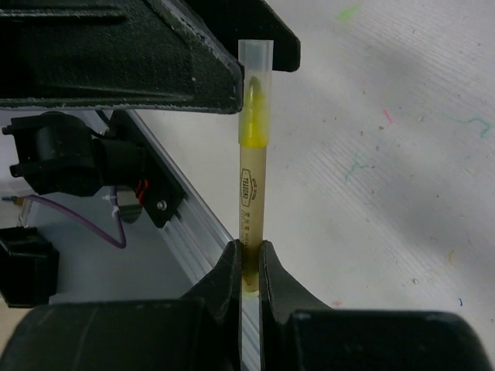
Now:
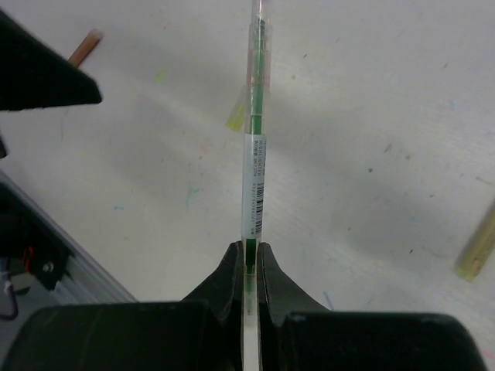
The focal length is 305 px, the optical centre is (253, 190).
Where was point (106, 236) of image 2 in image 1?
[231, 189]
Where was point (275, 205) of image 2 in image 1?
[482, 210]
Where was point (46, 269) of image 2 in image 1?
[159, 206]
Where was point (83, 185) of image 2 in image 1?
[214, 130]
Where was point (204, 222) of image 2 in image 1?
[366, 204]
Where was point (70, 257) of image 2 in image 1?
[184, 200]
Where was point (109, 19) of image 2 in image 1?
out of view
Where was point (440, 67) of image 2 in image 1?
out of view
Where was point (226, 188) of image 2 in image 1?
[409, 172]
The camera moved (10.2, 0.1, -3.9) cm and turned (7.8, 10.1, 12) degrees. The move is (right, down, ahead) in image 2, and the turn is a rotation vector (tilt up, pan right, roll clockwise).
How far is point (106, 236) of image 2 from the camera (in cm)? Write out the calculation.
In image 1: (231, 189)
Lens distortion: small
Corrected for the turn = (231, 189) rotated by (-7.8, -10.1, -12) degrees = (180, 242)
Parallax in x = 180 - 106 = 74 px
Pixels from centre = 180 - 253 = -73 px
Depth = (focal length * move right - pixels from centre * move ahead) / parallax = (305 * 10.2 - (-73) * (-3.9)) / 74 = (3111 - 284.7) / 74 = 2826.3 / 74 = 38.2 cm
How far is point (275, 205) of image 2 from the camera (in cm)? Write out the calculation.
In image 1: (482, 210)
Lens distortion: small
Corrected for the turn = (482, 210) rotated by (-7.8, -10.1, -12) degrees = (412, 209)
Parallax in x = 412 - 275 = 137 px
Pixels from centre = 412 - 253 = 159 px
Depth = (focal length * move right - pixels from centre * move ahead) / parallax = (305 * 10.2 - 159 * (-3.9)) / 137 = (3111 - (-620.1)) / 137 = 3731.1 / 137 = 27.2 cm
